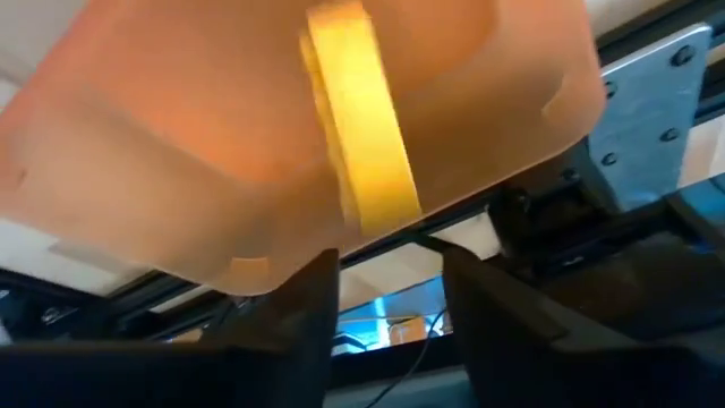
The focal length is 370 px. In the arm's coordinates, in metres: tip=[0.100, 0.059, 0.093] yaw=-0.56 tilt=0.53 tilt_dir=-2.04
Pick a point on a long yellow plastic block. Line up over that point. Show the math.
Long yellow plastic block: at (361, 129)
Going straight down, the gripper lands at: (373, 76)
Error right in the image ≈ -0.009 m
Error up in the image ≈ 0.028 m (measured in the arm's xy plane; from this camera angle, the point appears below the landing spot)
Image right, in the arm's axes = (cos(yaw), sin(yaw)) = (cos(-0.56), sin(-0.56)) = (0.847, -0.531)
Image up, in the arm's axes = (-sin(yaw), cos(yaw)) = (0.531, 0.847)
Move = error right × image right + error up × image up = -0.009 × (0.847, -0.531) + 0.028 × (0.531, 0.847) = (0.007, 0.028) m
New position = tip + move = (0.100, 0.059) + (0.007, 0.028) = (0.107, 0.087) m
Distance to move = √(0.007² + 0.028²) = 0.029 m
Lined up already (within 0.02 m)? 0.029 ≥ 0.02, so no
